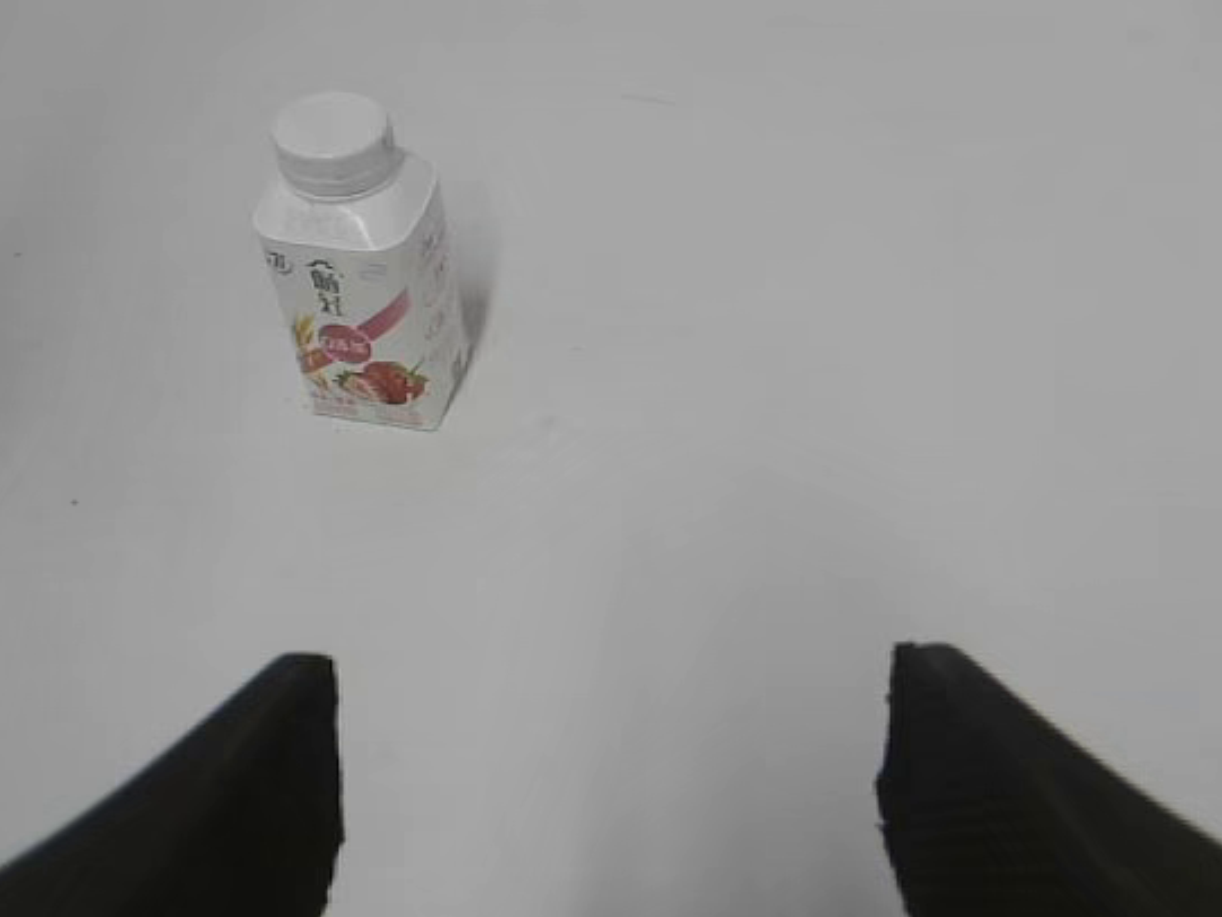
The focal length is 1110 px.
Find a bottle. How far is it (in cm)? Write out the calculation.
Location: (355, 297)
Edge pixels: (320, 96), (398, 426)
Span in the image = √((398 − 320)² + (426 − 96)²) = 339 px
Real span ≈ 12.9 cm
Distance = focal length × real span ÷ span in the image = 1110 × 12.9 ÷ 339 = 42.2 cm
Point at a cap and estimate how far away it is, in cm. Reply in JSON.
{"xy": [333, 141], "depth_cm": 36.0}
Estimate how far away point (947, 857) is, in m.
0.10
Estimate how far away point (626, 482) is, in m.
0.43
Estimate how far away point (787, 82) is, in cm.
58.0
